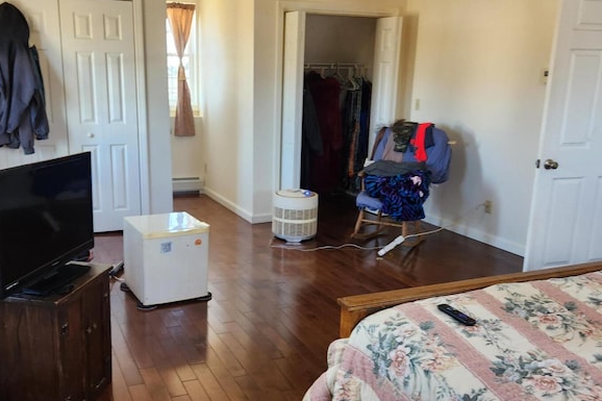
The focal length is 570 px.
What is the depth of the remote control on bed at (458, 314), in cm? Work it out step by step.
Endpoints: (437, 305), (475, 325)
Physical size: about 13.1 cm
Size in pixels = sqrt((475 - 437)^2 + (325 - 305)^2) = 43 px
Depth = focal length * physical size / size in pixels = 570 * 13.1 / 43 = 173.7 cm
